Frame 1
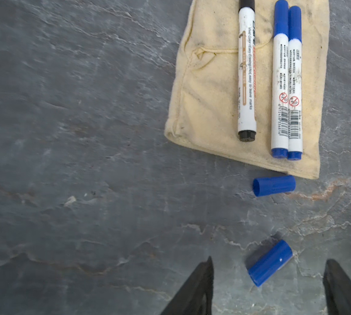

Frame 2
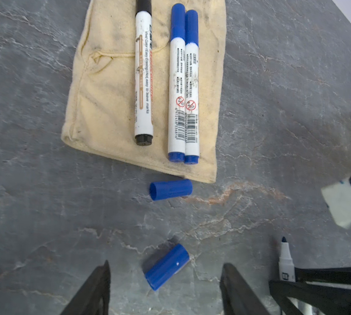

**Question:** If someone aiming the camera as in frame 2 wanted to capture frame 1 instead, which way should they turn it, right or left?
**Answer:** left

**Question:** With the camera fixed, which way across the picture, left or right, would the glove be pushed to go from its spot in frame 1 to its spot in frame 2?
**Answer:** left

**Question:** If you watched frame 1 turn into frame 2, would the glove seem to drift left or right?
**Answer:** left

